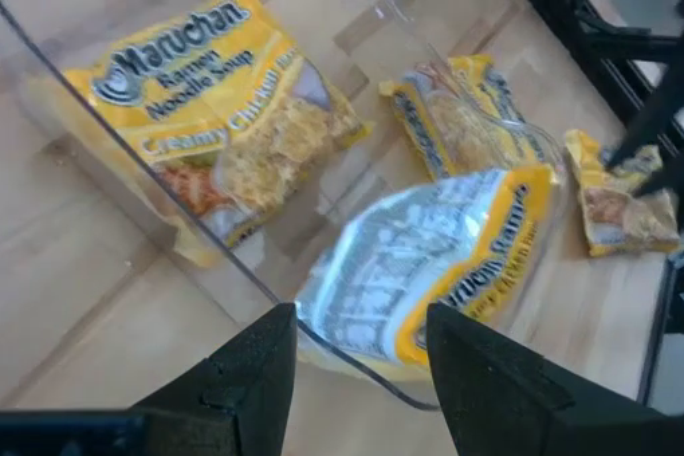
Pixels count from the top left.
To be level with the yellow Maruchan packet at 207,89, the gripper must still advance 13.7 centimetres.
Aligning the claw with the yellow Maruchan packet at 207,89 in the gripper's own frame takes 6.9 centimetres to the left and 5.5 centimetres up.
